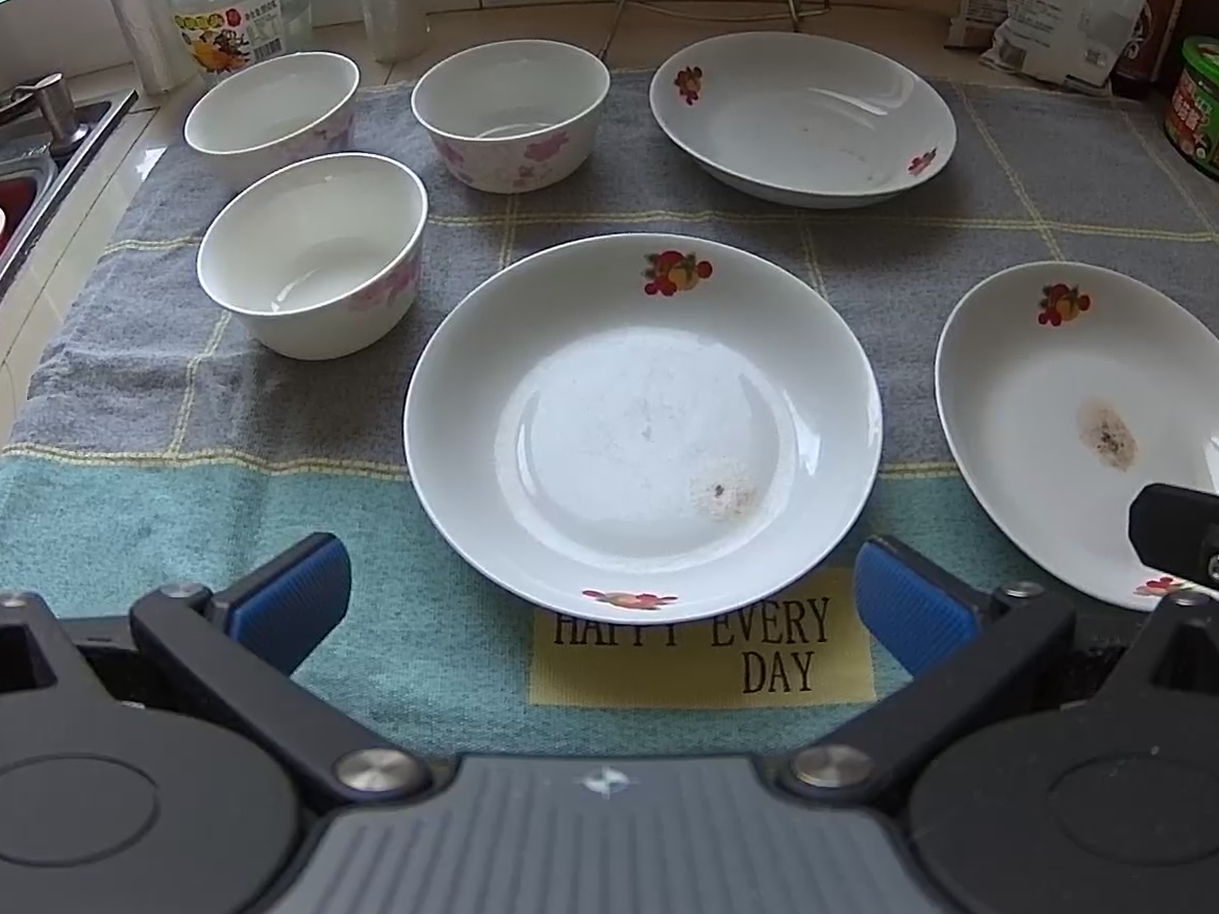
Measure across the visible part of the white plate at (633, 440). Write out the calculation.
Real size ≈ 17.9 cm
Opposite edges: (404, 429), (880, 429)
Apparent size = 880 - 404 = 476 px
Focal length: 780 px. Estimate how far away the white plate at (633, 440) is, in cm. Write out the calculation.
Distance from the camera = focal length · real size / apparent size = 780 · 17.9 / 476 = 29.3 cm
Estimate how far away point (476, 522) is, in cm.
26.9
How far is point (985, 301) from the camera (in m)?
0.319
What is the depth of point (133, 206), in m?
0.440
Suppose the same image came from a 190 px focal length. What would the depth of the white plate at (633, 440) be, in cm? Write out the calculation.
Distance from the camera = focal length · real size / apparent size = 190 · 17.9 / 476 = 7.1 cm
